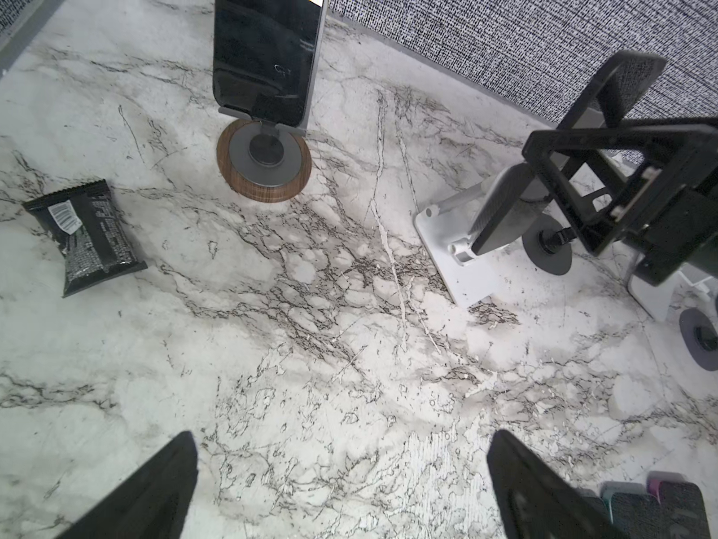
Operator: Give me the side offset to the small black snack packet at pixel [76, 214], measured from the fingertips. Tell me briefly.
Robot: Close to 196 mm left.
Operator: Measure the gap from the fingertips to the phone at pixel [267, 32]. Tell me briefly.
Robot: Approximately 250 mm.
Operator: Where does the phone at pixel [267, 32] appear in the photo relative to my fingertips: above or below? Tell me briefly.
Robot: In the photo, the phone at pixel [267, 32] is above the fingertips.
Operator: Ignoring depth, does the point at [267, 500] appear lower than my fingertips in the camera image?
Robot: Yes.
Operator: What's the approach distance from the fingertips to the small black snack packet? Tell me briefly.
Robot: Approx. 161 mm.
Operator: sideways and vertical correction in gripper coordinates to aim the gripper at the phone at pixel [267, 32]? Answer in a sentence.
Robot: Move the gripper 50 mm left and 137 mm up.
